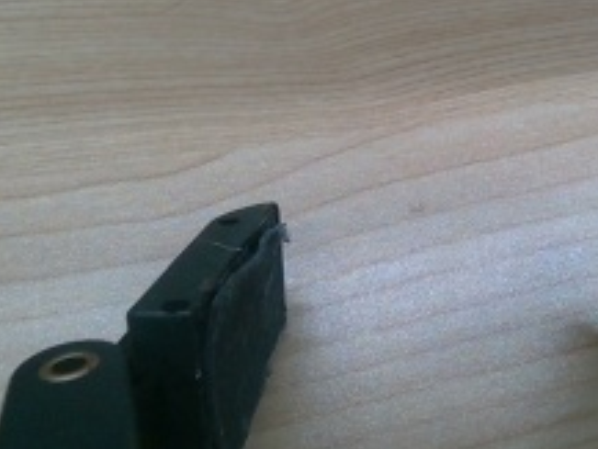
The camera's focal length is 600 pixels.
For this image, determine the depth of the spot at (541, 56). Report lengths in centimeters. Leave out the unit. 13.7
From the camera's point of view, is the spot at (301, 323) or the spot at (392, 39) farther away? spot at (392, 39)
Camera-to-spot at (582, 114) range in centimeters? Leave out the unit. 12.7
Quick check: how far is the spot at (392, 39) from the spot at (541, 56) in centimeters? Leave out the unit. 3.6
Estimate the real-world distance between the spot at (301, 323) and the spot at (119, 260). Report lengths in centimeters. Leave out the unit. 3.7
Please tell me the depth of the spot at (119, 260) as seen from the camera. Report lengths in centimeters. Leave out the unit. 12.0
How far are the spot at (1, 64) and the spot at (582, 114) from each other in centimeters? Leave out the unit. 13.2
